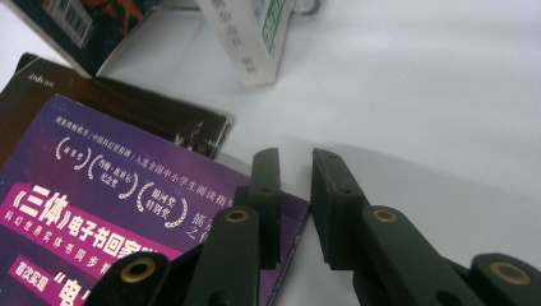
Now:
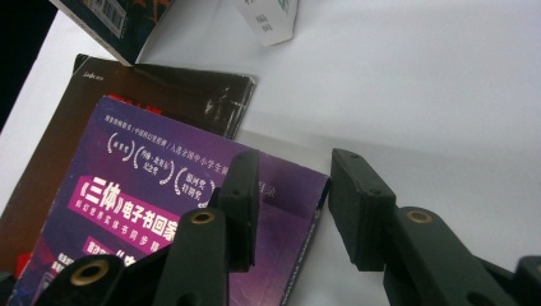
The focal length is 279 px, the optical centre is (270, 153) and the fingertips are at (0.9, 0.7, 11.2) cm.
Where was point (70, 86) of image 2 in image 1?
[10, 86]
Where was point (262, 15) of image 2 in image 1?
[247, 58]
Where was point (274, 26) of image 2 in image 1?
[259, 68]
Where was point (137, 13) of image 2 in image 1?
[105, 23]
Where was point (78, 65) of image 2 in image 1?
[23, 64]
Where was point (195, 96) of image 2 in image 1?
[165, 123]
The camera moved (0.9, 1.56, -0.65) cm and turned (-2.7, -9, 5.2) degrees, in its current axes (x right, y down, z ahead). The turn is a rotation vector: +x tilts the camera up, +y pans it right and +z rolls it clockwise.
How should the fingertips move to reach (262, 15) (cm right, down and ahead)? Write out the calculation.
In image 1: (247, 58)
Lens distortion: small
Corrected for the turn = (247, 58) rotated by (2.7, 9, -5.2) degrees = (282, 44)
Disparity in y = 44 - 15 = 29 px
Pixels from centre = 44 - 153 = -109 px
Depth = (focal length * move down - pixels from centre * move ahead) / disparity = (279 * 1.56 - (-109) * (-0.65)) / 29 = (435.24 - 70.85) / 29 = 364.39 / 29 = 12.6 cm
Right of the camera = (x - centre x) * depth / focal length = (262 - 270) * 12.6 / 279 = -0.4 cm
Down from the camera = (y - centre y) * depth / focal length = (15 - 153) * 12.6 / 279 = -6.2 cm
From the fingertips = (right, down, depth) - fingertips = (-0.4, -6.2, 12.6) - (0.9, 0.7, 11.2) = (-1.3, -6.9, 1.4) cm
Between the fingers? no
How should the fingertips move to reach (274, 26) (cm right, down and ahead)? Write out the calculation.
In image 1: (259, 68)
Lens distortion: small
Corrected for the turn = (259, 68) rotated by (2.7, 9, -5.2) degrees = (295, 52)
Disparity in y = 52 - 26 = 26 px
Pixels from centre = 52 - 153 = -101 px
Depth = (focal length * move down - pixels from centre * move ahead) / disparity = (279 * 1.56 - (-101) * (-0.65)) / 26 = (435.24 - 65.65) / 26 = 369.59 / 26 = 14.2 cm
Right of the camera = (x - centre x) * depth / focal length = (274 - 270) * 14.2 / 279 = 0.2 cm
Down from the camera = (y - centre y) * depth / focal length = (26 - 153) * 14.2 / 279 = -6.5 cm
From the fingertips = (right, down, depth) - fingertips = (0.2, -6.5, 14.2) - (0.9, 0.7, 11.2) = (-0.7, -7.2, 3.0) cm
Between the fingers? no
